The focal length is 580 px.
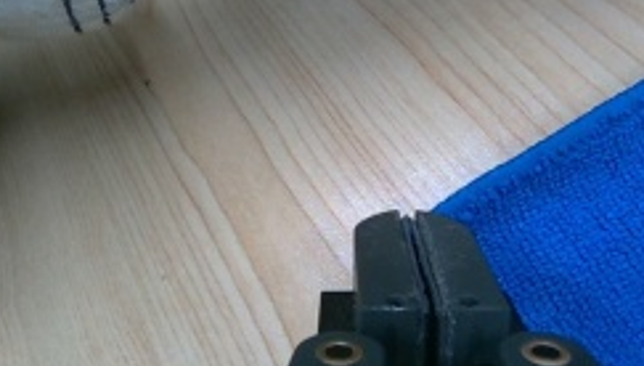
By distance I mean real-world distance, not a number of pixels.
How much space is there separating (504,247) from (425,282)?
40 millimetres

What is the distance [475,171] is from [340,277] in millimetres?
43

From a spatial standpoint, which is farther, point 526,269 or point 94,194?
point 94,194

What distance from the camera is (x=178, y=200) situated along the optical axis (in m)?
0.157

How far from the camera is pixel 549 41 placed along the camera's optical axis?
156mm

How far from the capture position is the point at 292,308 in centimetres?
13.4

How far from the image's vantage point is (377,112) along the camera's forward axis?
15.7 centimetres

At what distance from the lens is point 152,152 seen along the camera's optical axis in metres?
0.167

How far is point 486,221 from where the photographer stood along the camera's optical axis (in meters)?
0.121

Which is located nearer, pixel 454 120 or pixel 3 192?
pixel 454 120

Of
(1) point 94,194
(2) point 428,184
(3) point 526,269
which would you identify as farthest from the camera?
(1) point 94,194

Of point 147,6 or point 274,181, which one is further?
point 147,6

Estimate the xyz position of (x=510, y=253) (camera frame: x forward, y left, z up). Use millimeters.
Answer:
(115, -38, -14)

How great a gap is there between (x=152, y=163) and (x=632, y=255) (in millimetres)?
124

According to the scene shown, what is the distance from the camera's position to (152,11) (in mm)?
198

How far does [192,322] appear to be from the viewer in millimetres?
138

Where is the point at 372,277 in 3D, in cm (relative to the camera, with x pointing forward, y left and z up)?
(8.3, -0.7, -1.4)

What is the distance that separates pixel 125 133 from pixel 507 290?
118 millimetres

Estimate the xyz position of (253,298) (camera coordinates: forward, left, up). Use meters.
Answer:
(0.138, 0.016, -0.028)

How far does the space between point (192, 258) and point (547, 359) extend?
0.331 ft

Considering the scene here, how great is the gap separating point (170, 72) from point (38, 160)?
4.7cm

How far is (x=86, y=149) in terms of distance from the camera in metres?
0.173

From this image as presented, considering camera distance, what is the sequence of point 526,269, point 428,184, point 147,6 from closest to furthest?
1. point 526,269
2. point 428,184
3. point 147,6
